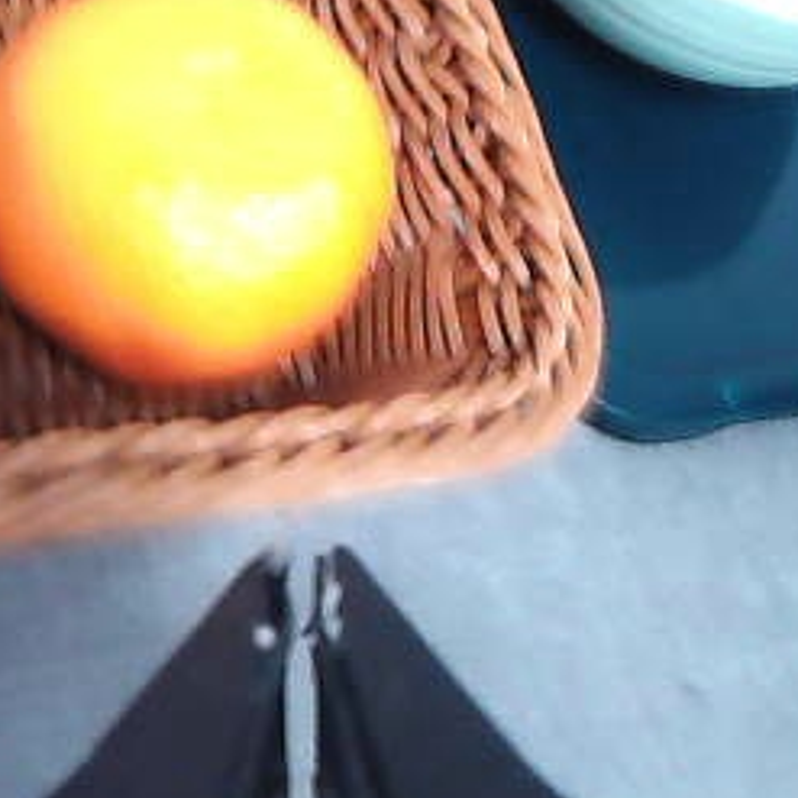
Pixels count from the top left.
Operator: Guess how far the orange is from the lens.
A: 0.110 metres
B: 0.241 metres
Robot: B
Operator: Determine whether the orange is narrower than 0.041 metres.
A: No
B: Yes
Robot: A
